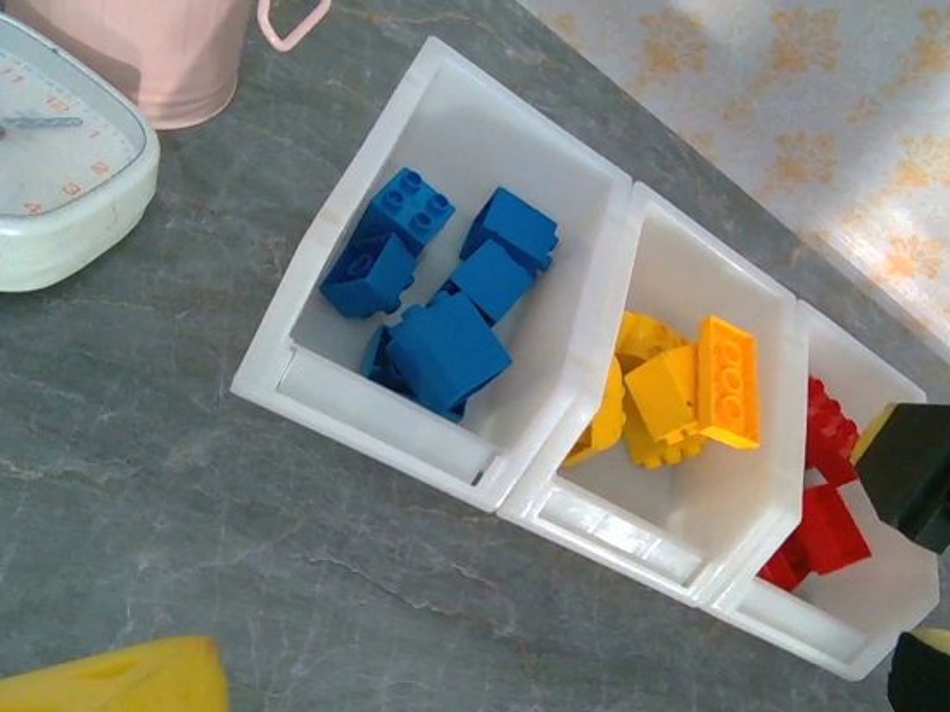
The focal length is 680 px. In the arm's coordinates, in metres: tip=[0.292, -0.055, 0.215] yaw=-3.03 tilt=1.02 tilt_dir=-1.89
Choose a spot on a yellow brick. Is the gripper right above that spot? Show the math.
Yellow brick: at (728, 393)
Spot straight below the gripper: (251, 707)
Gap right in the picture ≈ 0.182 m
Gap up in the picture ≈ 0.142 m
Picture right, in the arm's axes = (cos(yaw), sin(yaw)) = (cos(-3.03), sin(-3.03)) = (-0.994, -0.111)
Picture up, in the arm's axes = (-sin(yaw), cos(yaw)) = (0.111, -0.994)
Move = gap right · picture right + gap up · picture up = 0.182 · (-0.994, -0.111) + 0.142 · (0.111, -0.994) = (-0.165, -0.161) m
New position = tip + move = (0.292, -0.055) + (-0.165, -0.161) = (0.127, -0.216) m
Distance to move = √((-0.165)² + (-0.161)²) = 0.231 m
Lined up (within 0.02 m)? 0.231 ≥ 0.02, so no
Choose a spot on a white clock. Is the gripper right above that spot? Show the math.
White clock: at (78, 147)
Spot straight below the gripper: (251, 707)
Gap right in the picture ≈ -0.100 m
Gap up in the picture ≈ 0.191 m
Picture right, in the arm's axes = (cos(yaw), sin(yaw)) = (cos(-3.03), sin(-3.03)) = (-0.994, -0.111)
Picture up, in the arm's axes = (-sin(yaw), cos(yaw)) = (0.111, -0.994)
Move = gap right · picture right + gap up · picture up = -0.100 · (-0.994, -0.111) + 0.191 · (0.111, -0.994) = (0.121, -0.179) m
New position = tip + move = (0.292, -0.055) + (0.121, -0.179) = (0.413, -0.234) m
Distance to move = √(0.121² + (-0.179)²) = 0.216 m
Lined up (within 0.02 m)? 0.216 ≥ 0.02, so no
